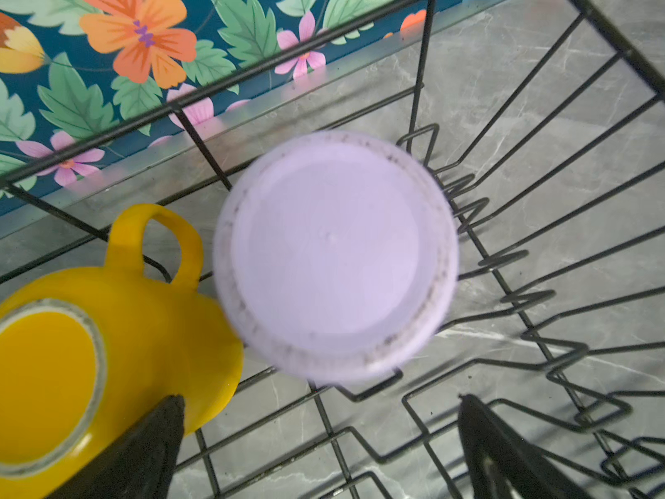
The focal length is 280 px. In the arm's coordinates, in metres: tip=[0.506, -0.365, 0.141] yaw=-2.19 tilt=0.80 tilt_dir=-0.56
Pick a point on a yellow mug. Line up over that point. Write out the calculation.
Yellow mug: pixel (81, 359)
Going straight down, the gripper lands at: (327, 383)
Error right in the picture ≈ -0.080 m
Error up in the picture ≈ 0.016 m
Picture right, in the arm's axes = (cos(yaw), sin(yaw)) = (cos(-2.19), sin(-2.19)) = (-0.580, -0.814)
Picture up, in the arm's axes = (-sin(yaw), cos(yaw)) = (0.814, -0.580)
Move = error right × picture right + error up × picture up = -0.080 × (-0.580, -0.814) + 0.016 × (0.814, -0.580) = (0.059, 0.056) m
New position = tip + move = (0.506, -0.365) + (0.059, 0.056) = (0.565, -0.309) m
Length of the move = √(0.059² + 0.056²) = 0.081 m
Lined up before moving (within 0.02 m)? 0.081 ≥ 0.02, so no
